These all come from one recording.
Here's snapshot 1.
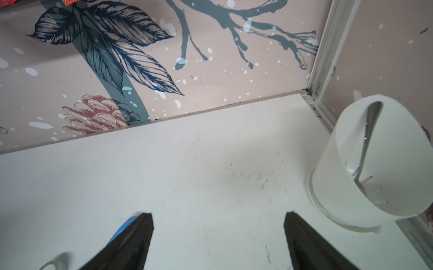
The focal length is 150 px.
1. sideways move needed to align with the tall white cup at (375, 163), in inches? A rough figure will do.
Seen from the wrist camera, the tall white cup at (375, 163) is offset from the fingertips by 10 inches right.
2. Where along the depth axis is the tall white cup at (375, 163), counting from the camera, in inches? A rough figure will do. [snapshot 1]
The range from the camera to the tall white cup at (375, 163) is 10 inches.
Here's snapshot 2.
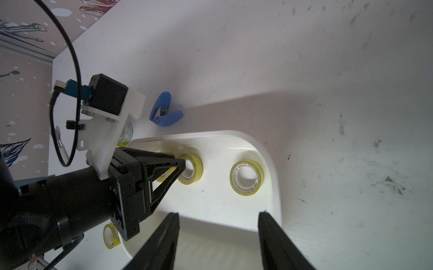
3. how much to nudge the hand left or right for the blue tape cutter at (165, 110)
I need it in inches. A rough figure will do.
Taken left-right from the claw, the blue tape cutter at (165, 110) is located 4 inches left.
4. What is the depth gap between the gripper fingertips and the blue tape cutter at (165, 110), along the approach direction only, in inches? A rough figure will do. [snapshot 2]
Along the tool axis, the blue tape cutter at (165, 110) sits beyond the tool tip by 8 inches.
